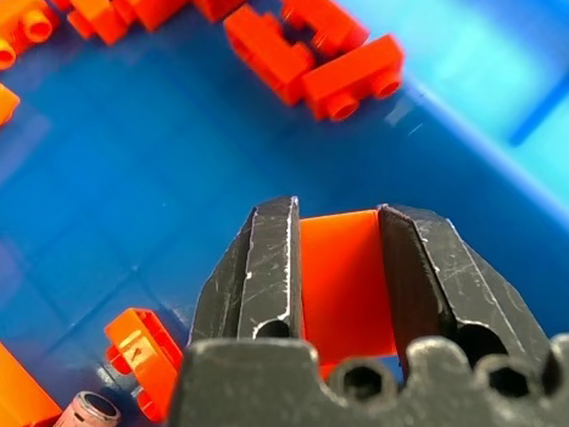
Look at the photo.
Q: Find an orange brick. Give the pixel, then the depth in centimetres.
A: (341, 286), 10.3cm
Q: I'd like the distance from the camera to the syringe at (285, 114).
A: not in this picture
